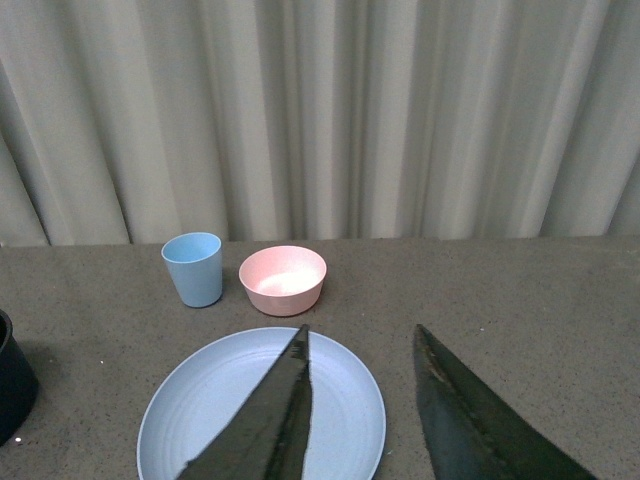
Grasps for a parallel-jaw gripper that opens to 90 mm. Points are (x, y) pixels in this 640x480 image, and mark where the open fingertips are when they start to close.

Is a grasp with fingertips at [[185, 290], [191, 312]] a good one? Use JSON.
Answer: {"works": false, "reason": "misses"}

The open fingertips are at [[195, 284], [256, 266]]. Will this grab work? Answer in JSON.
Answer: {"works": false, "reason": "finger_hits_object"}

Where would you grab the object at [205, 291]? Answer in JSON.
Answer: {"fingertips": [[166, 284], [229, 268]]}

